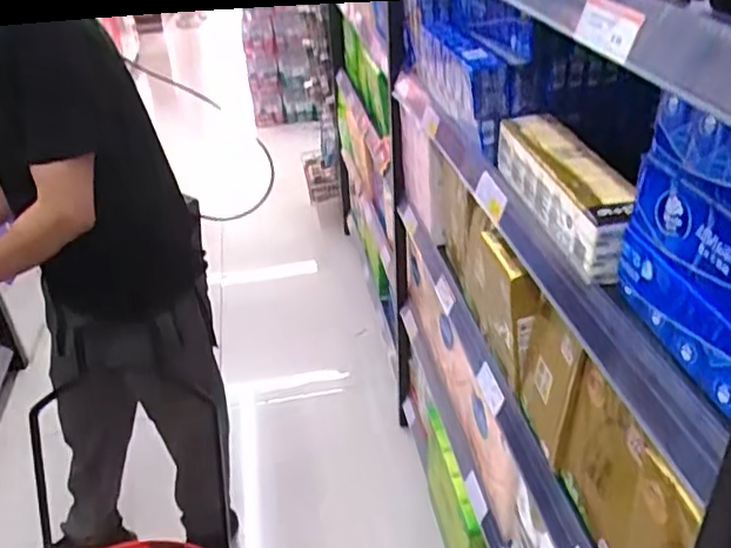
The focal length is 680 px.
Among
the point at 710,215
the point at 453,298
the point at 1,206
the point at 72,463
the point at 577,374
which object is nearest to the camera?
the point at 710,215

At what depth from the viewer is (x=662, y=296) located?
633 millimetres

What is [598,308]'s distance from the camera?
711mm

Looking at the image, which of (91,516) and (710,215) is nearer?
(710,215)

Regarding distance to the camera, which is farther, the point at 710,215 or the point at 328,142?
the point at 328,142

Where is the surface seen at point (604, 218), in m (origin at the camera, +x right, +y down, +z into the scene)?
(0.241, -0.056, 0.689)

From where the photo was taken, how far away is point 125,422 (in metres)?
1.427

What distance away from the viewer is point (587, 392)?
0.791 meters

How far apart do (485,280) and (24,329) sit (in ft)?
4.521

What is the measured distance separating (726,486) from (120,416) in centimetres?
122.7

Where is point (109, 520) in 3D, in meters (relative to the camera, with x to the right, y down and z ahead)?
(-0.605, 0.583, 1.616)

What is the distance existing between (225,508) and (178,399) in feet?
1.289

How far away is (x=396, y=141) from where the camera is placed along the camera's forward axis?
159.7 cm

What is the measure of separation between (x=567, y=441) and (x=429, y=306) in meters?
0.696

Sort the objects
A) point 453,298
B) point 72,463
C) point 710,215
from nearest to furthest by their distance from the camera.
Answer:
point 710,215 < point 453,298 < point 72,463

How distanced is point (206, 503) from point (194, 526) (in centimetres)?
7.8

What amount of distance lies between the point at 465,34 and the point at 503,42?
7.5 cm

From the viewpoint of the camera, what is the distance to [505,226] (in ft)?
3.031

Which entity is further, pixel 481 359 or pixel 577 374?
pixel 481 359

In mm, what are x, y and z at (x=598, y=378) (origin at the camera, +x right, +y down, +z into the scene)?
(261, 116, 763)

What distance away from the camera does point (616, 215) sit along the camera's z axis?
68.8 cm

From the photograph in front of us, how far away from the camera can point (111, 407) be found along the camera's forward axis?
139.1 centimetres

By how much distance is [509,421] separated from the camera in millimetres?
1048
